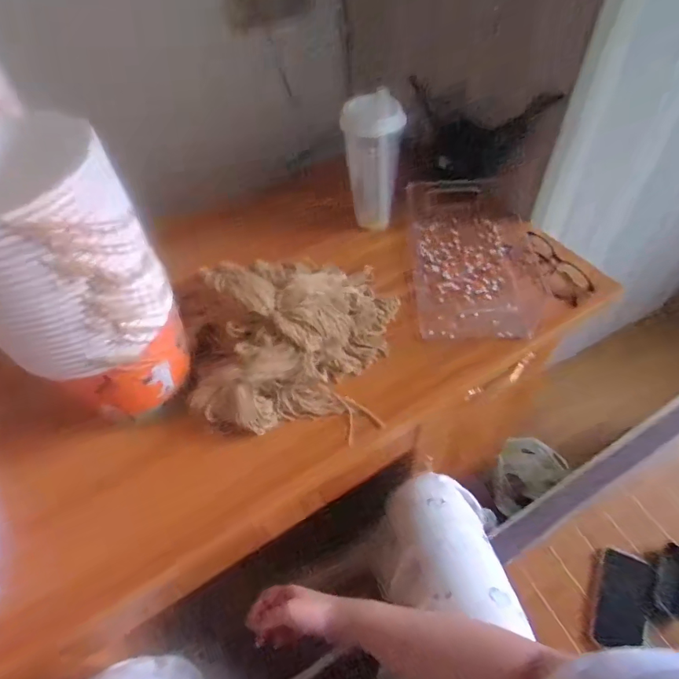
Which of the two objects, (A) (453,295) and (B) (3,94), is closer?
(B) (3,94)

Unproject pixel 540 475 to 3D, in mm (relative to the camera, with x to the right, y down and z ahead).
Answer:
(511, 347, 1129)

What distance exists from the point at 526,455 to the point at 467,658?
2.403ft

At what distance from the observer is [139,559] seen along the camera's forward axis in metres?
0.511

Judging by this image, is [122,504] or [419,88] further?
[419,88]

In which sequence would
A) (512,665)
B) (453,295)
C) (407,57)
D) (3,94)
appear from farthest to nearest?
(407,57) > (453,295) > (512,665) > (3,94)

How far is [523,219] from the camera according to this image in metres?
0.679

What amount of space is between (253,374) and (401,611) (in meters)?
0.335

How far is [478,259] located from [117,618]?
0.659 metres

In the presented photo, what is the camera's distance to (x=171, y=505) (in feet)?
1.728

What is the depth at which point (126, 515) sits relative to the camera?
51.1 cm

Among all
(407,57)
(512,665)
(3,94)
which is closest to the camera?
(3,94)

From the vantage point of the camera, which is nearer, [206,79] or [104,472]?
[104,472]

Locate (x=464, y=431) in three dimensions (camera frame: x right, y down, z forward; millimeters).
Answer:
(245, 180, 867)

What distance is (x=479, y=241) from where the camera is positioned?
2.264 feet

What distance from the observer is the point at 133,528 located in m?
0.512

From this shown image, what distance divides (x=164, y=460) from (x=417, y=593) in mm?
386

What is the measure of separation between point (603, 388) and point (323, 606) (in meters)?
0.699

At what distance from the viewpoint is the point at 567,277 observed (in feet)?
2.079

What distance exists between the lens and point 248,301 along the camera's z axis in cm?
52.9

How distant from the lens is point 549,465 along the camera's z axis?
1099 millimetres

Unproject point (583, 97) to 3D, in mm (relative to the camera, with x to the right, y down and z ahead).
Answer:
(353, -349, 642)

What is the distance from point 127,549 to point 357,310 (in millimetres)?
390
